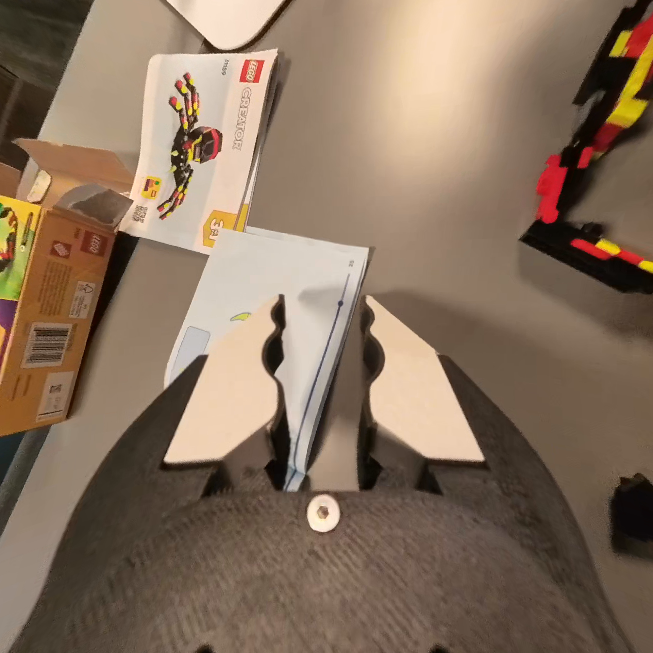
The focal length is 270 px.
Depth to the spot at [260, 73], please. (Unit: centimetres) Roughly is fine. The camera is 18 centimetres from the spot at [260, 73].
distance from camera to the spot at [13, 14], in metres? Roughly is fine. Estimated at 1.67 metres.
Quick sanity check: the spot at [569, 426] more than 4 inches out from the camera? yep
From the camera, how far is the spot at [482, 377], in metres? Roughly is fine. Roughly 0.14 metres.
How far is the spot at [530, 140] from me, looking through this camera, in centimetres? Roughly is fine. 14 centimetres, roughly.
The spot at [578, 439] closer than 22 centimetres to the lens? yep
